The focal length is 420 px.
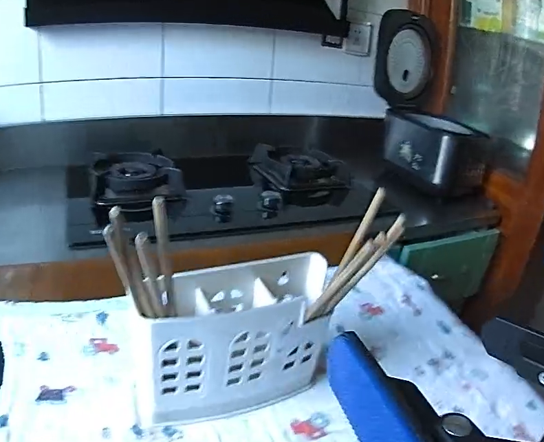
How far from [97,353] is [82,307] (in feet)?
0.30

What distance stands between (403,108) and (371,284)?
0.77 m

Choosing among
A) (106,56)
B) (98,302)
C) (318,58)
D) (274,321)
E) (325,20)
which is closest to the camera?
(274,321)

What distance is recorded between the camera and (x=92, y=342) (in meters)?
0.46

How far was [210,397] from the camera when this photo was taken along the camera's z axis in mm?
380

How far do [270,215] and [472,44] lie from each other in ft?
3.03

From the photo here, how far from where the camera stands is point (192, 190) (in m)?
0.96

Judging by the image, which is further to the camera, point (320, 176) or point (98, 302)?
point (320, 176)

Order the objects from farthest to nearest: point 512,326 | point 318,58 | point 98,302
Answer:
point 318,58
point 98,302
point 512,326

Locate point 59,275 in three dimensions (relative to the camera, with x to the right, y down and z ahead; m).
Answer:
(-0.315, 0.084, 0.575)

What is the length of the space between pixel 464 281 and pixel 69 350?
1.02m

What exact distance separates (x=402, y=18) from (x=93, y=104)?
92.1 centimetres

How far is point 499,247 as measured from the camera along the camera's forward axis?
3.718 feet

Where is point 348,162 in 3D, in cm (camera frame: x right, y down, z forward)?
(24.1, -17.7, 129.6)

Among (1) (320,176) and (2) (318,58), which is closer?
(1) (320,176)

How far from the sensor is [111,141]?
1.06 meters

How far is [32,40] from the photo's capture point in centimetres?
87.9

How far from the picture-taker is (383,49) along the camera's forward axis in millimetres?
1135

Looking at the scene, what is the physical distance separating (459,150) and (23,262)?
40.93 inches

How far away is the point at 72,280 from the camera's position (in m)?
0.57

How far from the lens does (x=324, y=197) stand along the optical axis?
1.02m

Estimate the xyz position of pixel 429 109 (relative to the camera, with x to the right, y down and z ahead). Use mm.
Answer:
(548, -364, 1337)

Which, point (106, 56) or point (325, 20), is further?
point (325, 20)
